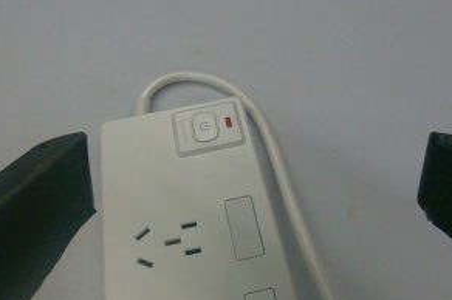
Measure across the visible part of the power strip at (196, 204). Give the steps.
Physical size ≈ 8.5 cm
Edge pixels: (102, 208), (268, 202)
Apparent size = √((268 - 102)² + (208 - 202)²) = 166 px
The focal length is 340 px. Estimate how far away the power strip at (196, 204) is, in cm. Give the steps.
Distance from the camera = focal length · physical size / apparent size = 340 · 8.5 / 166 = 17.4 cm
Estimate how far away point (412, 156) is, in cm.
20.3
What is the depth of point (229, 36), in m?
0.259
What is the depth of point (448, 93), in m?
0.224
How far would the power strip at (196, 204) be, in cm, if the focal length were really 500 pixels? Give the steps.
Distance from the camera = focal length · physical size / apparent size = 500 · 8.5 / 166 = 25.6 cm
